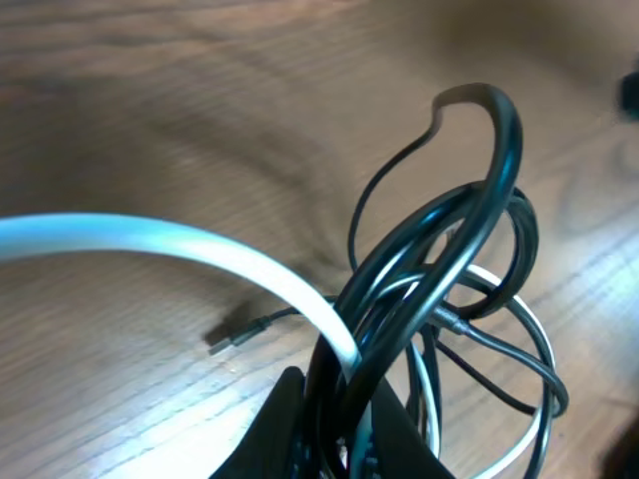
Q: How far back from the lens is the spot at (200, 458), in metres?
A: around 0.214 m
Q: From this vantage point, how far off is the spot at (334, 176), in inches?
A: around 10.4 in
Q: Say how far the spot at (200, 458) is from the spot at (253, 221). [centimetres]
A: around 12.3 cm
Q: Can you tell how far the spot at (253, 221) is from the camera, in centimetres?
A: around 24.0 cm
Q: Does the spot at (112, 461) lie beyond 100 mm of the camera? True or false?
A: true
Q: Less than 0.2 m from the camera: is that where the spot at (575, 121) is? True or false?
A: false
